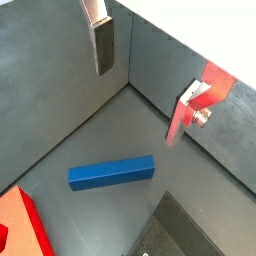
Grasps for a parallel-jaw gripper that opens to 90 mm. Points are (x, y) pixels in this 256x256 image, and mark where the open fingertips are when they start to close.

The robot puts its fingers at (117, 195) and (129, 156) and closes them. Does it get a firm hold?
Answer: Yes

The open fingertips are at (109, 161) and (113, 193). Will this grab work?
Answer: Yes

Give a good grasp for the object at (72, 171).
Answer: [[105, 158], [109, 198]]

